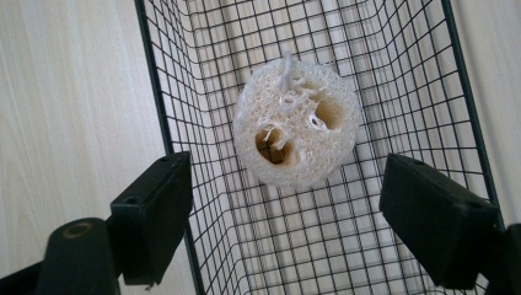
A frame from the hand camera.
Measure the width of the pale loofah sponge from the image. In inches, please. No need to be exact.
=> 2
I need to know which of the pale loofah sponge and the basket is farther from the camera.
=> basket
